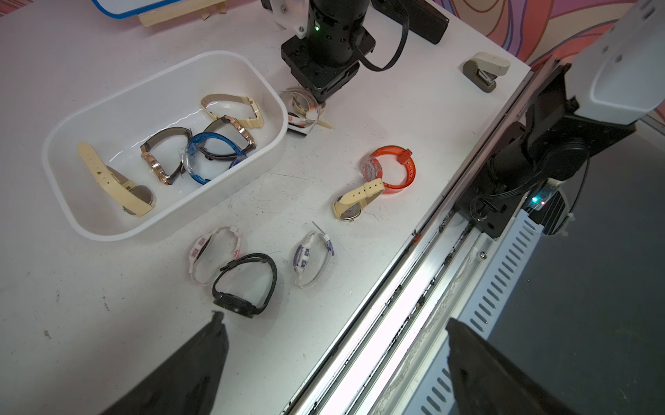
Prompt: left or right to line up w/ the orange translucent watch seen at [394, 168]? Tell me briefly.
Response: Right.

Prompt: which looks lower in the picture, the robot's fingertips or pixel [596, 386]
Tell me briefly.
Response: Pixel [596, 386] is lower in the picture.

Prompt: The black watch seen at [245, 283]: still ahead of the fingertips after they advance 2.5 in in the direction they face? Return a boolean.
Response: true

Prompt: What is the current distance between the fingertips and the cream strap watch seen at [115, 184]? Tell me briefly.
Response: roughly 11.5 in

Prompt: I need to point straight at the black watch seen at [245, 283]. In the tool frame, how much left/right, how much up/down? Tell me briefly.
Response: Go 4.1 in left and 4.6 in down.

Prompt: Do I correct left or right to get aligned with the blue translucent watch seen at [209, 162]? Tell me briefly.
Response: I'd say left.

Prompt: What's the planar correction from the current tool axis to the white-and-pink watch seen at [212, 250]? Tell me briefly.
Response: Move 5.8 in left and 3.5 in down.

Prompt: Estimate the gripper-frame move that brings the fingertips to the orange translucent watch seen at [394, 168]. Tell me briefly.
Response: It's 3.6 in right, 1.0 in down and 10.6 in forward.

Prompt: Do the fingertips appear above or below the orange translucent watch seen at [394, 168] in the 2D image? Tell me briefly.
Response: The fingertips appear below the orange translucent watch seen at [394, 168] in the 2D image.

